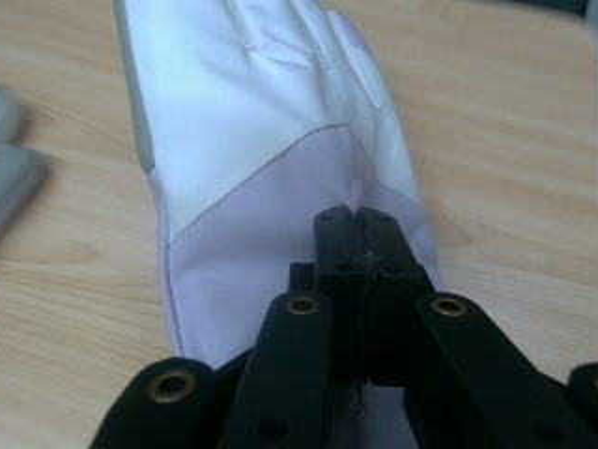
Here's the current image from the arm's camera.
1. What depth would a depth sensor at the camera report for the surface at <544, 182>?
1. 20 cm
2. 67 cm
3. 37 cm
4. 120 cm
1
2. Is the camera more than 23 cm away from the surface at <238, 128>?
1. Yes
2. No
2
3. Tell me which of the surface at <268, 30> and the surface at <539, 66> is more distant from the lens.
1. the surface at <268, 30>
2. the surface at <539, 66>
2
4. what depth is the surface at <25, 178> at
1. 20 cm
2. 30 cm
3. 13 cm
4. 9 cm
1
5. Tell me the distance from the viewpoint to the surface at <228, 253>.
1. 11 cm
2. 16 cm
1
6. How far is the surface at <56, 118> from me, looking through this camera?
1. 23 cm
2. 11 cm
1
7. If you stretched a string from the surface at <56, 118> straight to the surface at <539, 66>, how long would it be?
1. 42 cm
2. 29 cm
2
